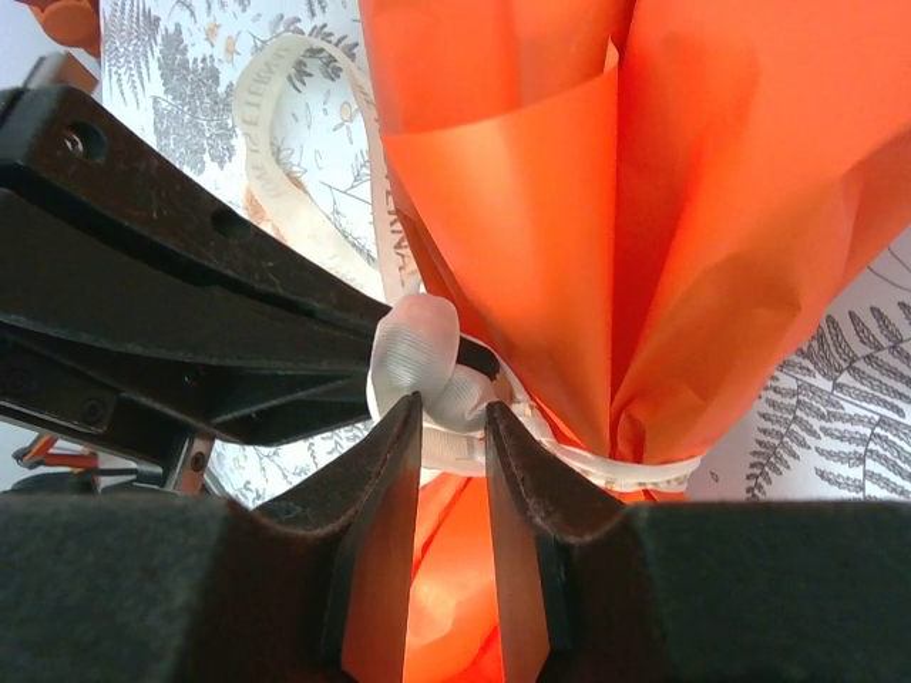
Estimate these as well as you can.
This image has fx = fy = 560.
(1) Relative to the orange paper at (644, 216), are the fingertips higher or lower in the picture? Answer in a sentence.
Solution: The fingertips are lower in the picture.
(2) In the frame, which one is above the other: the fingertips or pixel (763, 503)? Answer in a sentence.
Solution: In the frame, the fingertips are above pixel (763, 503).
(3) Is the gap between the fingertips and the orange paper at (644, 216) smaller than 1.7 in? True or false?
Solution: false
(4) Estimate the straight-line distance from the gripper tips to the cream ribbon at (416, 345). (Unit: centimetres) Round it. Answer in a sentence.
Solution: The gap between the jaw tips and the cream ribbon at (416, 345) is about 2 cm.
